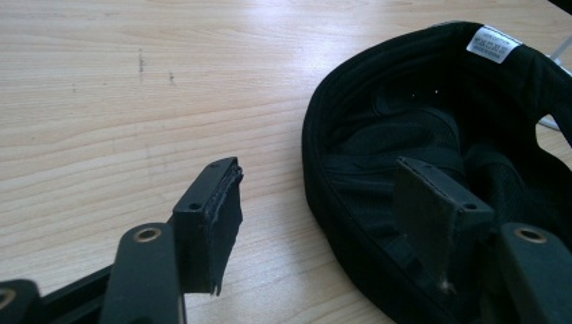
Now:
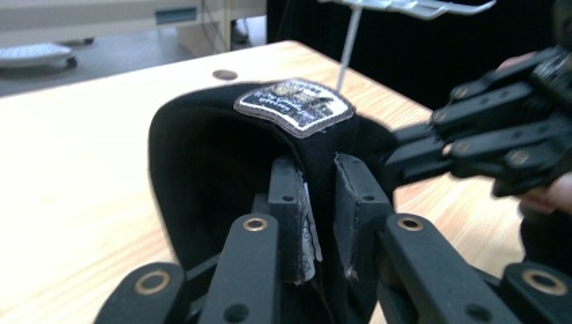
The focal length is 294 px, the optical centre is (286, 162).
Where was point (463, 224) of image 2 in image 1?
out of view
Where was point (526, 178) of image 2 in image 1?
moved
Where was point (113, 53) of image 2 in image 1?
out of view
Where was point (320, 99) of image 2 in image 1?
moved
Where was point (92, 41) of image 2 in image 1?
out of view
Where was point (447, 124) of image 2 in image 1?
moved
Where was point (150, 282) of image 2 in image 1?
on the gripper
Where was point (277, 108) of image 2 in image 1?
moved
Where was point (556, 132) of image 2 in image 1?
out of view
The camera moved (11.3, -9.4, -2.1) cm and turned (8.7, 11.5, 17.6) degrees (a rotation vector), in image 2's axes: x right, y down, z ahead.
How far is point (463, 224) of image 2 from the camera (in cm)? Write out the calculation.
In image 1: out of view, so can't triangulate
Estimated depth ~ 33.3 cm
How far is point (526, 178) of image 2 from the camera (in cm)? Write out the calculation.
In image 1: it moved, so can't triangulate
Estimated depth ~ 12.9 cm
